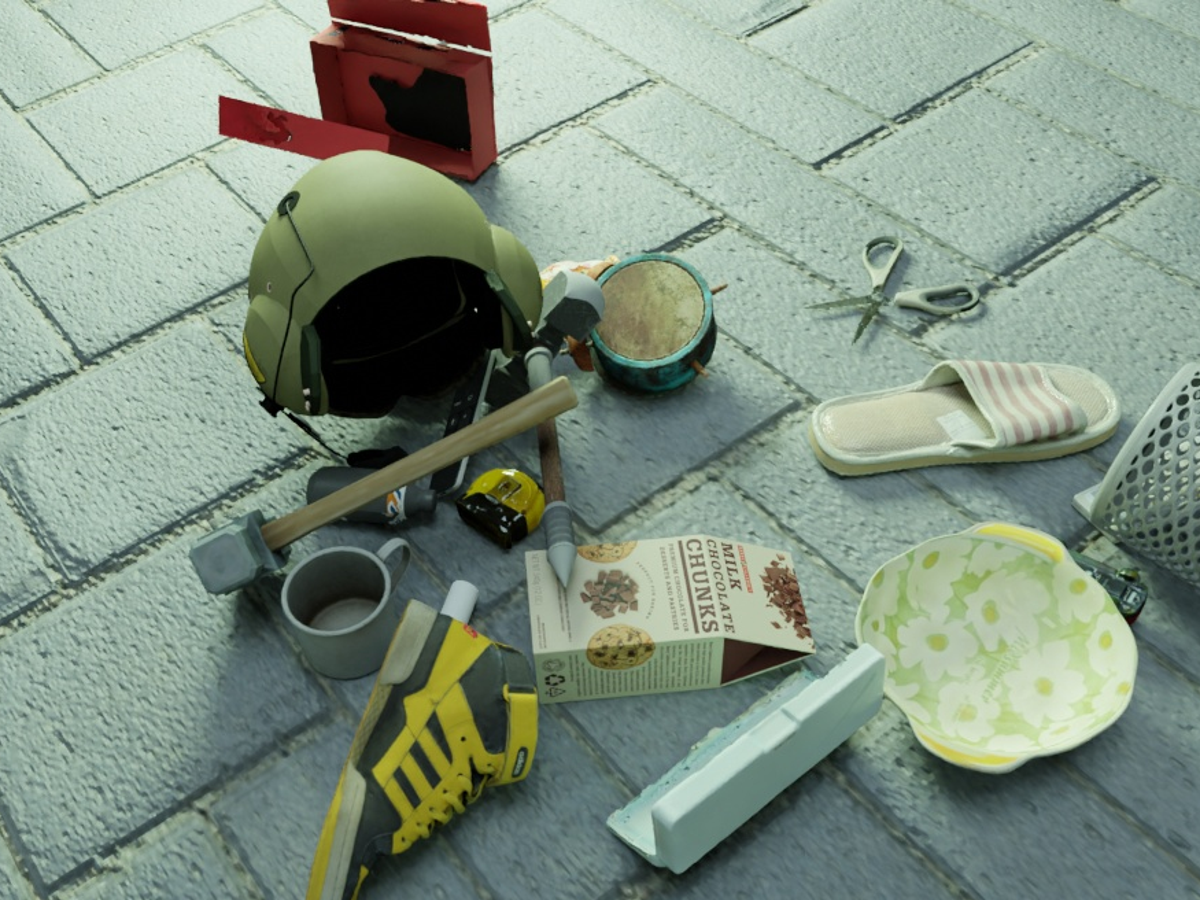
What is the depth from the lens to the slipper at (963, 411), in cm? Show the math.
Edges: (809, 426), (1119, 399)
Actual size across the view ≈ 26.7 cm
Apparent size = √((1119 - 809)² + (426 - 399)²) = 311 px
Focal length ≈ 1260 px
Depth = focal length · actual size / apparent size = 1260 · 26.7 / 311 = 108.2 cm
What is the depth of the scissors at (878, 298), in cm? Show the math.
Edges: (870, 240), (970, 312)
Actual size across the view ≈ 11.9 cm
Apparent size = √((970 - 870)² + (312 - 240)²) = 123 px
Depth = focal length · actual size / apparent size = 1260 · 11.9 / 123 = 121.9 cm
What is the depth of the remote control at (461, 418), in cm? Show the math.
Edges: (487, 350), (443, 496)
Actual size across the view ≈ 13.5 cm
Apparent size = √((487 - 443)² + (496 - 350)²) = 152 px
Depth = focal length · actual size / apparent size = 1260 · 13.5 / 152 = 111.9 cm
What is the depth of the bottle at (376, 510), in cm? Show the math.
Edges: (306, 489), (436, 503)
Actual size across the view ≈ 11.2 cm
Apparent size = √((436 - 306)² + (503 - 489)²) = 131 px
Depth = focal length · actual size / apparent size = 1260 · 11.2 / 131 = 107.7 cm
